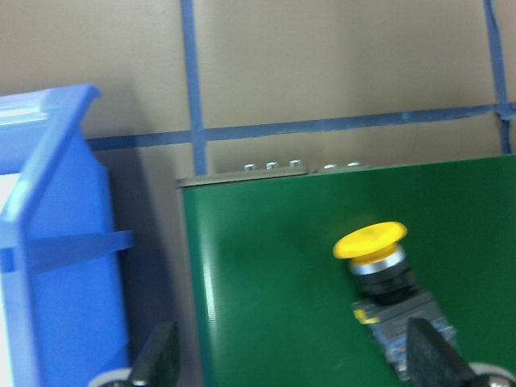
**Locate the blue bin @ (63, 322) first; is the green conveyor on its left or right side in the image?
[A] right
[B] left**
A

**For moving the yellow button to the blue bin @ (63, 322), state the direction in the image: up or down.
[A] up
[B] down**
B

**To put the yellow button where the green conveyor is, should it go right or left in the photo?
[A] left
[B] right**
A

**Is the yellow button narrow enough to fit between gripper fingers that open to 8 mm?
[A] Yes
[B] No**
B

